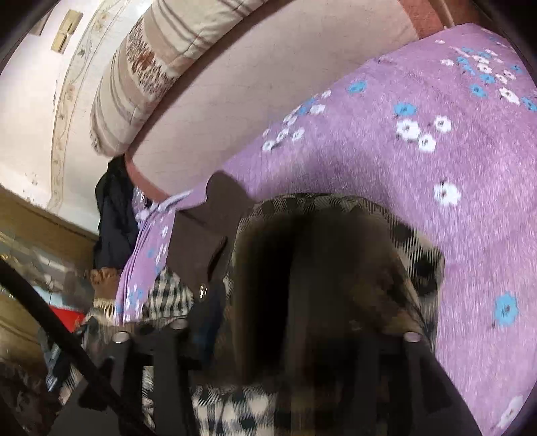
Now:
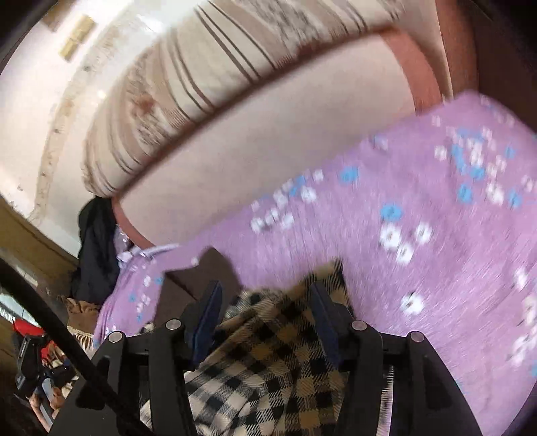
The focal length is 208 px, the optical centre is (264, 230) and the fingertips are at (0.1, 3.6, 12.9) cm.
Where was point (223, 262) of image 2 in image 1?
[235, 186]
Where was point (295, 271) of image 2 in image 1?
[310, 174]
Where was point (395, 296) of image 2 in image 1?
[425, 186]
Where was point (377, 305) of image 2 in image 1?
[406, 197]
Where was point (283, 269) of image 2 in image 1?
[297, 176]
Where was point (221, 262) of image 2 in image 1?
[232, 187]
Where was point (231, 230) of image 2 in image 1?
[242, 158]
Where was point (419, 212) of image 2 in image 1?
[434, 106]
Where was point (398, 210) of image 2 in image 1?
[412, 106]
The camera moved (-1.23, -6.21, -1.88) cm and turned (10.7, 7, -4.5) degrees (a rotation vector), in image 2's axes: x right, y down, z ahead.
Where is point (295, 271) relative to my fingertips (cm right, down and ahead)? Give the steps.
In image 1: (310, 174)
Lens distortion: small
Corrected for the turn = (310, 174) rotated by (-10.7, -7, 4.5) degrees = (285, 217)
Parallax in y = 217 − 271 = -54 px
Pixels from centre = 217 − 230 = -13 px
Depth = (focal length × move down − pixels from centre × move ahead) ÷ parallax = (208 × (-6.21) − (-13) × (-1.88)) ÷ (-54) = (-1291.68 − 24.44) ÷ (-54) = -1316.12 ÷ (-54) = 24.4 cm
Right of the camera = (x − centre x) × depth ÷ focal length = (295 − 264) × 24.4 ÷ 208 = 3.6 cm
Down from the camera = (y − centre y) × depth ÷ focal length = (271 − 230) × 24.4 ÷ 208 = 4.8 cm
Offset = (right, down, depth) − fingertips = (3.6, 4.8, 24.4) − (0.1, 3.6, 12.9) = (3.5, 1.2, 11.5) cm
If I closed now, would that point be between the fingertips? no
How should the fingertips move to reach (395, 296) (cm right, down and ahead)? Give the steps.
In image 1: (425, 186)
Lens distortion: too large to triangulate
Estimated depth ≈ 15.9 cm
Right of the camera ≈ 12.2 cm
Down from the camera ≈ 6.1 cm
Offset = (right, down, depth) − fingertips = (12.2, 6.1, 15.9) − (0.1, 3.6, 12.9) = (12.1, 2.5, 3.0) cm
If I closed now, would that point be between the fingertips? no
